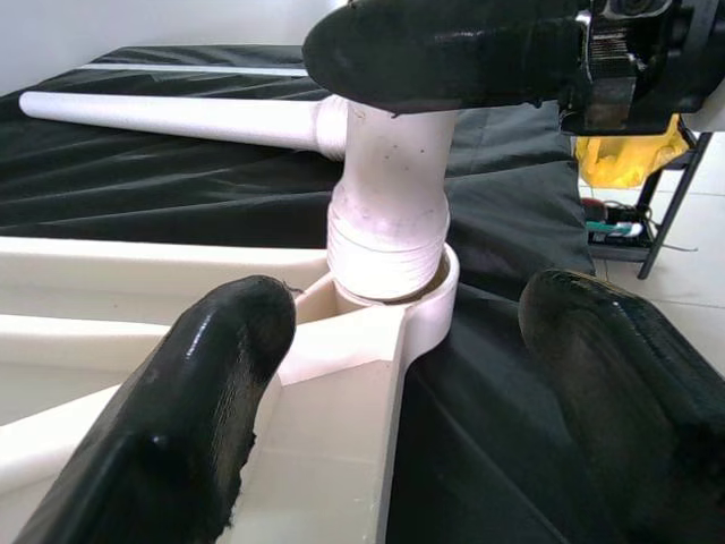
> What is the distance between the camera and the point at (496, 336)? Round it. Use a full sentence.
The point at (496, 336) has a depth from the camera of 0.26 meters.
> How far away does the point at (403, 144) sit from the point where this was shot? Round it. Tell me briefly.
The point at (403, 144) is at a depth of 0.17 meters.
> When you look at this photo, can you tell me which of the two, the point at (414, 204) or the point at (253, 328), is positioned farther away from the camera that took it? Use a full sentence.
Measured from the camera, the farther of the point at (414, 204) and the point at (253, 328) is the point at (414, 204).
